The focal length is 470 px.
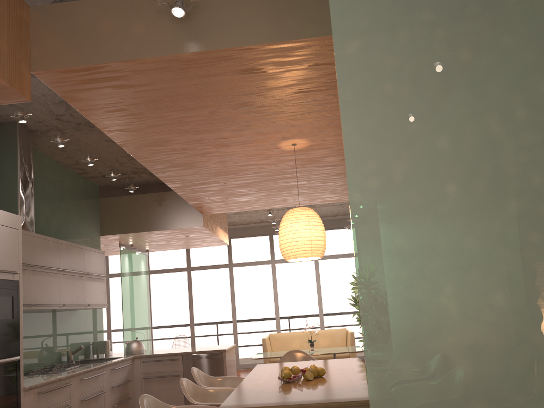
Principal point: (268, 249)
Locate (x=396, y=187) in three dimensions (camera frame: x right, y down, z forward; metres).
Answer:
(0.36, -0.18, 1.34)

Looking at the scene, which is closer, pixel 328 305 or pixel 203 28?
pixel 203 28

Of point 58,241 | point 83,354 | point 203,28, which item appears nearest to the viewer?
point 203,28

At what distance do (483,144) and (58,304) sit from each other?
4.65 m

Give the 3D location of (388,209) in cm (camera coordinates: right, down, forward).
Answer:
(34, -12, 133)

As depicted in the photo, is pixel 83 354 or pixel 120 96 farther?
pixel 83 354

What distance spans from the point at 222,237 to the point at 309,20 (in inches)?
237

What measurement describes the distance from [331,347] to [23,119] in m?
7.34

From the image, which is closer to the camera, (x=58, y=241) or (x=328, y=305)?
(x=58, y=241)

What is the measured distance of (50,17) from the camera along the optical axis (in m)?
2.68

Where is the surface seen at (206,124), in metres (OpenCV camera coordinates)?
(-0.47, -0.96, 3.57)

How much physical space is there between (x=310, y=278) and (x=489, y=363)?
9.76 m

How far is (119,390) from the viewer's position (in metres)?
5.48

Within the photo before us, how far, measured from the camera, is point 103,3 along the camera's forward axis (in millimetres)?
2661

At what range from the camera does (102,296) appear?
5981 millimetres

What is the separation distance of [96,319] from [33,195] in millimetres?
2379

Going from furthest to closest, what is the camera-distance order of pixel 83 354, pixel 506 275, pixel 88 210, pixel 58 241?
pixel 88 210 > pixel 83 354 > pixel 58 241 > pixel 506 275

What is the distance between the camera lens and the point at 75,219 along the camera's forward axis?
6244 millimetres

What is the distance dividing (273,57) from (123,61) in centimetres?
85

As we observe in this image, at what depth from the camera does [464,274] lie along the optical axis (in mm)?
1292

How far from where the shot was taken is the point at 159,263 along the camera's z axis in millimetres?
11380

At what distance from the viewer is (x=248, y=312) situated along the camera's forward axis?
11.0 metres

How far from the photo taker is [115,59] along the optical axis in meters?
2.61
